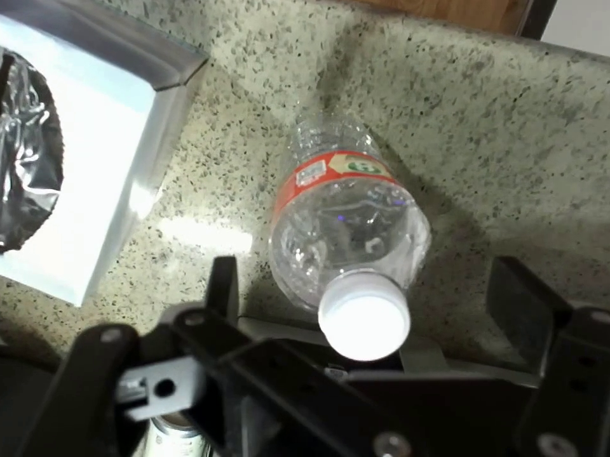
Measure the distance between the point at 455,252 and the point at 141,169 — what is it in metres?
0.246

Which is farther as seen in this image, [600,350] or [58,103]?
[58,103]

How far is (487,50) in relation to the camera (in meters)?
0.309

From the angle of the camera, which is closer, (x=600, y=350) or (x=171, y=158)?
(x=600, y=350)

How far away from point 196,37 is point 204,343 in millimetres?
258

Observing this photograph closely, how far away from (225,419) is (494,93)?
0.294 meters

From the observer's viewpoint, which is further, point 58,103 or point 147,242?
point 147,242

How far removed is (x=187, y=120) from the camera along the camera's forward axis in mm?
329

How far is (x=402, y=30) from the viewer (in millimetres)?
305

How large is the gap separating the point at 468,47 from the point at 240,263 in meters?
0.225

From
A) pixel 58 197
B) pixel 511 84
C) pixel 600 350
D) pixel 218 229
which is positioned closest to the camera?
pixel 600 350

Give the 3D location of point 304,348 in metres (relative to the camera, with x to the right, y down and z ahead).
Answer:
(-0.001, 0.070, 0.272)

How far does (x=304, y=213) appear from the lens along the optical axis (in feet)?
0.659

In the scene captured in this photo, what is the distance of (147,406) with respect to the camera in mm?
111

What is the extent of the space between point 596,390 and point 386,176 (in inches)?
5.25

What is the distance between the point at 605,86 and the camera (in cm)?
31.4

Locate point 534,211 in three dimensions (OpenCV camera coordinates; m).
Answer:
(0.167, -0.012, 0.351)

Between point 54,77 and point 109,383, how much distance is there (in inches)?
5.93

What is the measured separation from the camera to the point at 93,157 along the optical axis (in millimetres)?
204

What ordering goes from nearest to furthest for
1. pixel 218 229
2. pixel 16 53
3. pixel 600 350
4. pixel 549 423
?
pixel 549 423
pixel 600 350
pixel 16 53
pixel 218 229

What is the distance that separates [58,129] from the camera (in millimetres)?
198

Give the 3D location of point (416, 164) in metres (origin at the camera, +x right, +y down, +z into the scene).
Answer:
(0.080, -0.047, 0.341)

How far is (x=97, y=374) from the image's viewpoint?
92 millimetres
